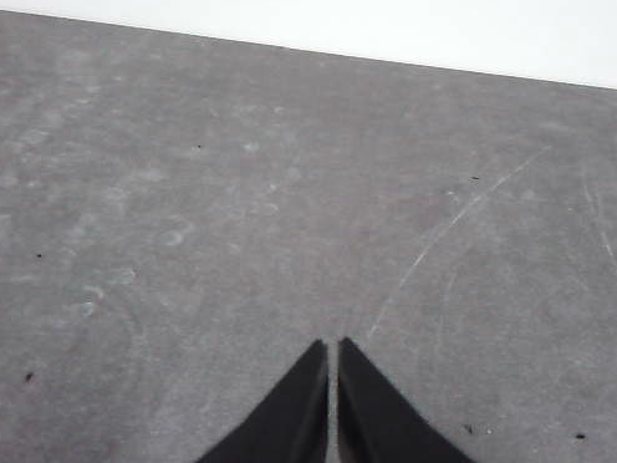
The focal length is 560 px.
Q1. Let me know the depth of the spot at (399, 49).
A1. Roughly 66.0 cm

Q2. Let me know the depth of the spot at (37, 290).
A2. Roughly 29.8 cm

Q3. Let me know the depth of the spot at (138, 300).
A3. Roughly 30.1 cm

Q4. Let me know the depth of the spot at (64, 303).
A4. Roughly 29.3 cm

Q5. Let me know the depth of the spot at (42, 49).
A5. Roughly 57.8 cm

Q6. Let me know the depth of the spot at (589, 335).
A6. Roughly 31.9 cm

